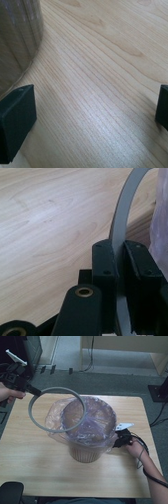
Input: How far is the surface at column 53, row 255 from me, looking through this camera? Use cm. Format: JSON
Output: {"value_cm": 38.3}
Input: What is the distance between the camera and the surface at column 91, row 210? Use cm. Format: JSON
Output: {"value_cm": 43.0}
Input: Tell me the distance from the camera to the surface at column 3, row 321. Use cm. Format: JSON
Output: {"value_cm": 33.5}
Input: Of the surface at column 81, row 310 and the surface at column 84, row 244, which lies nearer to the camera? Format: JSON
Output: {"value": "surface at column 81, row 310"}
Input: Can you tell me whether the surface at column 5, row 216 or the surface at column 112, row 212 is closer to the camera? Format: JSON
Output: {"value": "surface at column 5, row 216"}
